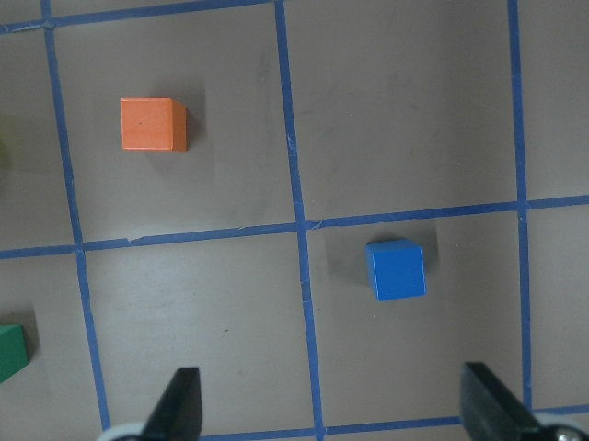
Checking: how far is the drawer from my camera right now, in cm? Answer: drawer not visible
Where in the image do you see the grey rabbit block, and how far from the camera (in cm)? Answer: grey rabbit block not found
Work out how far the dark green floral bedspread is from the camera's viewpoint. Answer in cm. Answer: not in this picture
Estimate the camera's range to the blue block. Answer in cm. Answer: around 41.6 cm
